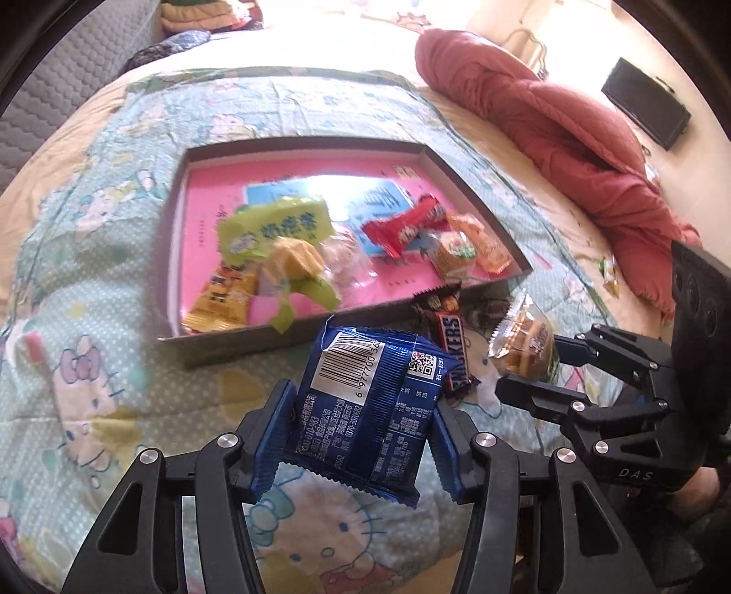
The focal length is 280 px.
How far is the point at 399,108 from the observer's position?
18.33 inches

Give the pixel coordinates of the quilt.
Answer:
[92,255]

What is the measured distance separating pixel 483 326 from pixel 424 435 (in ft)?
0.513

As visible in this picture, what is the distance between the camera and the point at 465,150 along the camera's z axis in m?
0.437

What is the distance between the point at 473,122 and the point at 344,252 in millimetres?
674

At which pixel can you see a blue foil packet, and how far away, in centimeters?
[375, 402], 10.0 centimeters

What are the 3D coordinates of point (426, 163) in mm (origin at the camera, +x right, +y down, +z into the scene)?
(88, -198, 328)

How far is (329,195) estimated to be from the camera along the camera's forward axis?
0.257m

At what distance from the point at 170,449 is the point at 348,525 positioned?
0.108 m

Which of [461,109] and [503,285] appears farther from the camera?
[461,109]

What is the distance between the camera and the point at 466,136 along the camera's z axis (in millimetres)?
480

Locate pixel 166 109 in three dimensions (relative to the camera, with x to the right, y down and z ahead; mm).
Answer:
(-326, -344, 296)

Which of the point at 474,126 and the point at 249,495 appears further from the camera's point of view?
the point at 474,126

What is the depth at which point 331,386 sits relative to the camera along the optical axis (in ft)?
0.337

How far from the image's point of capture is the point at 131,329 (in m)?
0.144

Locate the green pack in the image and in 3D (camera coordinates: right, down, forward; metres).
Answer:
(273, 224), at (-0.054, -0.056, 0.166)

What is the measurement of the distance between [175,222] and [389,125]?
0.384 m

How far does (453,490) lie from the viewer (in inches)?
2.61

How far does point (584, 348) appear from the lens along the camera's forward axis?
0.466 feet

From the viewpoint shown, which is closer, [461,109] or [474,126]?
[474,126]
